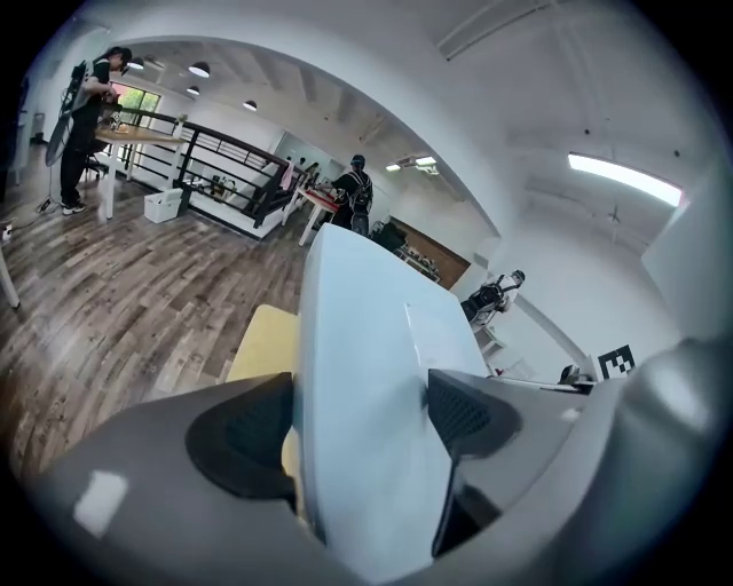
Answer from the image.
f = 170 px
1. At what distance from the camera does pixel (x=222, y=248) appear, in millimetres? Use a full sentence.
The distance from the camera to pixel (x=222, y=248) is 1447 millimetres.
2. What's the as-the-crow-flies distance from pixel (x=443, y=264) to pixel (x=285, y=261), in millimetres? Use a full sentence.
From pixel (x=443, y=264) to pixel (x=285, y=261) it is 3706 millimetres.
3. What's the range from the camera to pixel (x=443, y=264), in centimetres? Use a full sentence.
From the lens, pixel (x=443, y=264) is about 413.3 centimetres away.
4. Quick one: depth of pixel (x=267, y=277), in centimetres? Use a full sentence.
The distance between the lens and pixel (x=267, y=277) is 156.1 centimetres.
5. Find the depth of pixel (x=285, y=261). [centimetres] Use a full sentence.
From the viewpoint of this photo, pixel (x=285, y=261) is 199.6 centimetres away.
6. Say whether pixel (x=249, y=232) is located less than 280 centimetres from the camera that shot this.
yes
